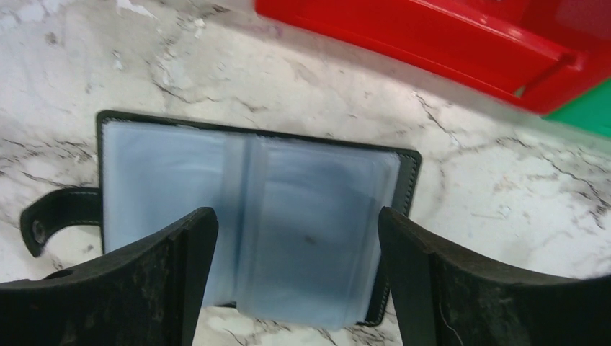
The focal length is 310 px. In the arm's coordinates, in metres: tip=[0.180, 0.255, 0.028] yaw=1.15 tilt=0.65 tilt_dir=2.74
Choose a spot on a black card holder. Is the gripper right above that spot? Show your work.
Black card holder: at (75, 205)
Going straight down, the gripper lands at: (296, 210)
Error right in the picture ≈ -0.114 m
Error up in the picture ≈ 0.002 m
Picture right, in the arm's axes = (cos(yaw), sin(yaw)) = (cos(1.15), sin(1.15)) = (0.408, 0.913)
Picture up, in the arm's axes = (-sin(yaw), cos(yaw)) = (-0.913, 0.408)
Move = error right × picture right + error up × picture up = -0.114 × (0.408, 0.913) + 0.002 × (-0.913, 0.408) = (-0.048, -0.103) m
Goal = tip + move = (0.180, 0.255) + (-0.048, -0.103) = (0.132, 0.152) m
Distance to move = √((-0.048)² + (-0.103)²) = 0.114 m
Lined up (within 0.02 m)? 0.114 ≥ 0.02, so no
